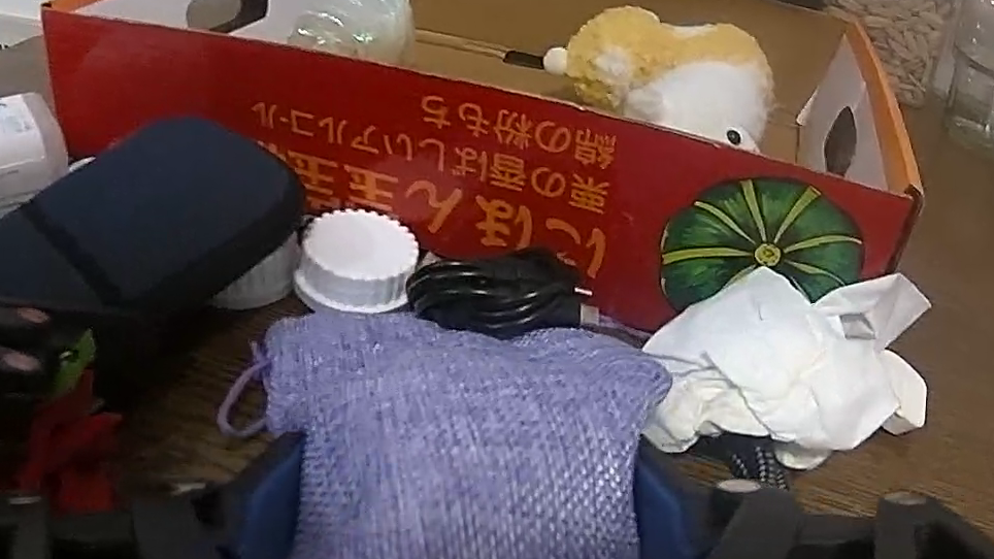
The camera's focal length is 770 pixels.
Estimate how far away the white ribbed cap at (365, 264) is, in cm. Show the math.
Real span ≈ 3.4 cm
Endpoints: (302, 250), (410, 275)
Span in pixels = √((410 - 302)² + (275 - 250)²) = 111 px
Distance = focal length · real span / span in pixels = 770 · 3.4 / 111 = 23.6 cm
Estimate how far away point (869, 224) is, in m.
0.19
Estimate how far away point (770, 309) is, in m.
0.18
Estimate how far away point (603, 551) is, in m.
0.12
